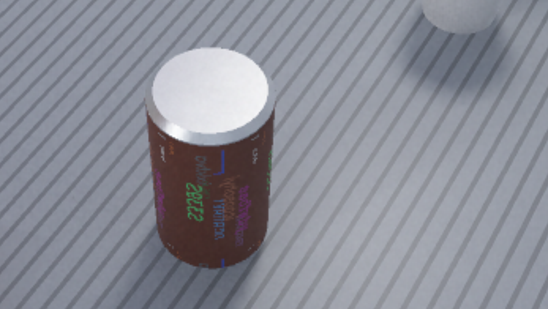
Q: Quick one: depth of the can near (210,155)?
A: roughly 48.2 centimeters
Q: How far is pixel (210,245) away from the can near (210,155)?
A: roughly 8.0 centimeters
Q: In this picture, how far from the camera is pixel (210,245)?
A: roughly 54.5 centimeters
